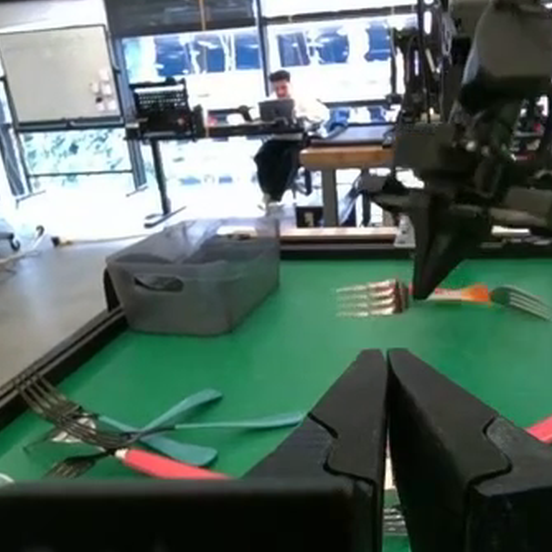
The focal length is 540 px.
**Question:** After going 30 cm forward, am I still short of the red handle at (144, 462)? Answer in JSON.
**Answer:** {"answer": false}

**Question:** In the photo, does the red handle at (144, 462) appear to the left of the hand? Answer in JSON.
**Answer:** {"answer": true}

